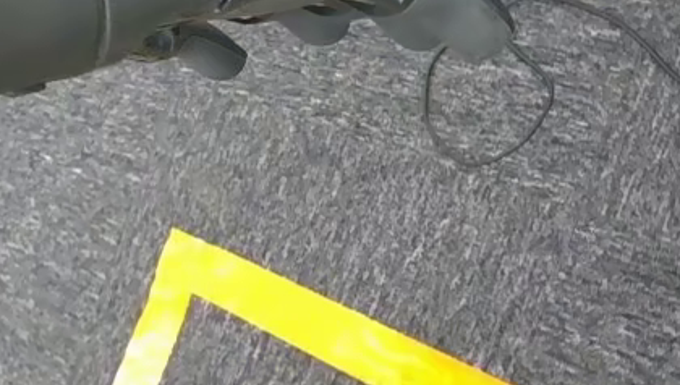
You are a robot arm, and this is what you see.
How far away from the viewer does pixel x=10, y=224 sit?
Pixel x=10, y=224 lies at roughly 87.2 cm from the camera.
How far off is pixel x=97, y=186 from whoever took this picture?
Pixel x=97, y=186 is at a depth of 81.7 cm.
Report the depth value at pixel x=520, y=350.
Pixel x=520, y=350 is at a depth of 58.8 cm.
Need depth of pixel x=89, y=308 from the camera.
The depth of pixel x=89, y=308 is 79.6 cm.
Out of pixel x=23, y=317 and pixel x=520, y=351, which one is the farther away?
Looking at pixel x=23, y=317 and pixel x=520, y=351, the one further back is pixel x=23, y=317.
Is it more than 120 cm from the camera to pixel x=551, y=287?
No
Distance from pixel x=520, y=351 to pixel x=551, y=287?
Pixel x=551, y=287 and pixel x=520, y=351 sit about 6.1 cm from each other.
